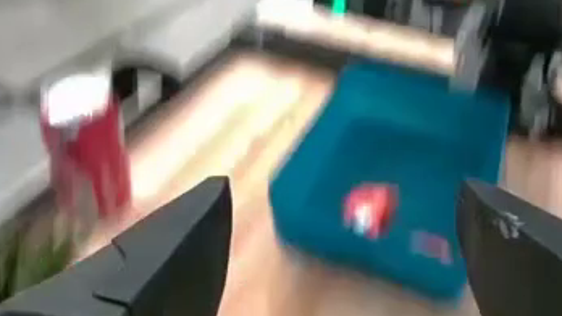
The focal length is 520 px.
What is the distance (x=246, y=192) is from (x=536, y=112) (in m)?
0.369

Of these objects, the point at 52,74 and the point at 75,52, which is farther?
the point at 75,52

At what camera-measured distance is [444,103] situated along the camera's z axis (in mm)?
596

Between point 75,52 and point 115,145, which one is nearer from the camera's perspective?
point 115,145

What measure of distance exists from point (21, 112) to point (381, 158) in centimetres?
190.5

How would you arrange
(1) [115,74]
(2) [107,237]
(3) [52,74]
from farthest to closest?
(3) [52,74] > (1) [115,74] > (2) [107,237]

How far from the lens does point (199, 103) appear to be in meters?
0.657

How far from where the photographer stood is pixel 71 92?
0.444m

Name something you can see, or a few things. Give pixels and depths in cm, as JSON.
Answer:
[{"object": "teal tray", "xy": [388, 168], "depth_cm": 57.5}]

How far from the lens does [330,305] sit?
439 millimetres

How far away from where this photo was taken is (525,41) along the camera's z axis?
1.822 ft

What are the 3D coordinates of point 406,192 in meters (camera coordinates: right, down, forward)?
(0.130, 0.036, 0.545)

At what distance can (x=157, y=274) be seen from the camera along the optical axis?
0.067 m

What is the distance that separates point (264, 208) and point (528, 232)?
44.6 cm

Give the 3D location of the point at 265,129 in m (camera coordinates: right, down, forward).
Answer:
(-0.018, -0.034, 0.621)

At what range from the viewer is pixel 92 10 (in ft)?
9.406

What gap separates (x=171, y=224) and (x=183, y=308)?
0.013 meters

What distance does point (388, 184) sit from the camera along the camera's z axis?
553mm
